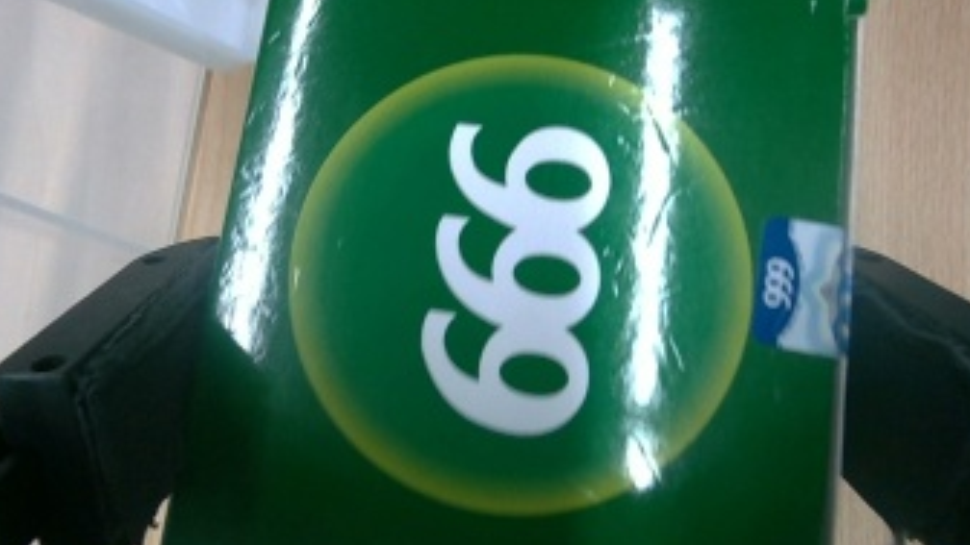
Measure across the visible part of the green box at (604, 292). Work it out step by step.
Real span ≈ 6.9 cm
Opposite edges: (220, 270), (843, 307)
Apparent span = √((843 − 220)² + (307 − 270)²) = 624 px
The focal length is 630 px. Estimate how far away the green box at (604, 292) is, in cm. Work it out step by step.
Depth = focal length × real span ÷ apparent span = 630 × 6.9 ÷ 624 = 7.0 cm
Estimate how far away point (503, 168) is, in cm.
7.0
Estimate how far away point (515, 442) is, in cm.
6.7
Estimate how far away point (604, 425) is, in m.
0.067
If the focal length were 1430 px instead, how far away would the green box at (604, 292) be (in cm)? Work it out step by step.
Depth = focal length × real span ÷ apparent span = 1430 × 6.9 ÷ 624 = 15.8 cm
